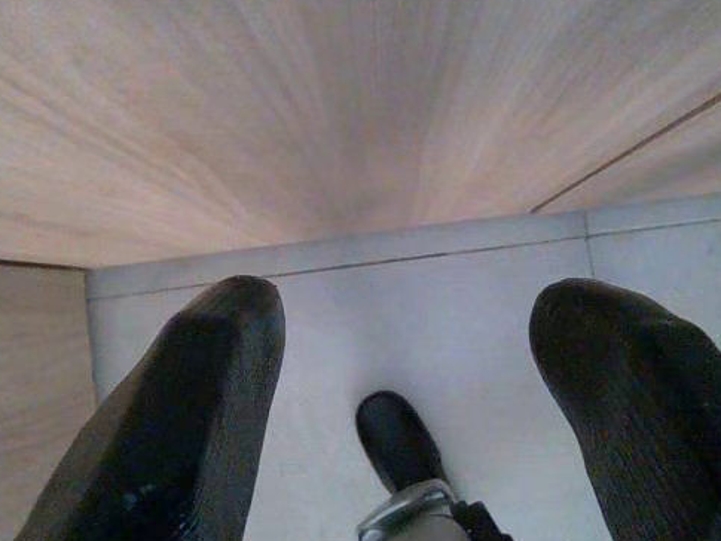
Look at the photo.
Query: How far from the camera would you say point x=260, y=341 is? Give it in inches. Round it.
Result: That's 3in.
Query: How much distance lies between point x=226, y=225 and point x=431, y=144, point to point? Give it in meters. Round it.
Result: Somewhere around 0.25m.
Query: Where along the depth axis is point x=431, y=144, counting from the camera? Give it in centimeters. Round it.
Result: 29cm, roughly.
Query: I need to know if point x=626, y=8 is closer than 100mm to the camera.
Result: No.
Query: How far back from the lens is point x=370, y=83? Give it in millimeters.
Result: I'd estimate 198mm.
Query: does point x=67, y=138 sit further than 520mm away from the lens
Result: No.
